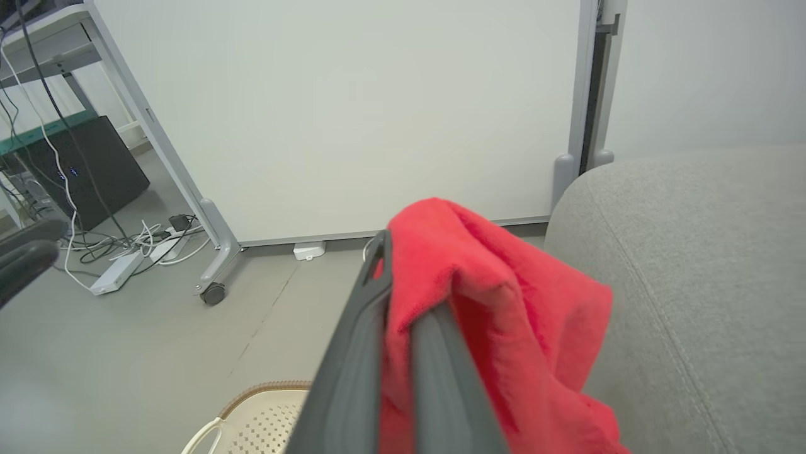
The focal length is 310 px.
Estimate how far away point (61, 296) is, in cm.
107.7
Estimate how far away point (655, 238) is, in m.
0.283
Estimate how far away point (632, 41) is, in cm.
54.1
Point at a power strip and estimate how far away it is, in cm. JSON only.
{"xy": [116, 275], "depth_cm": 106.2}
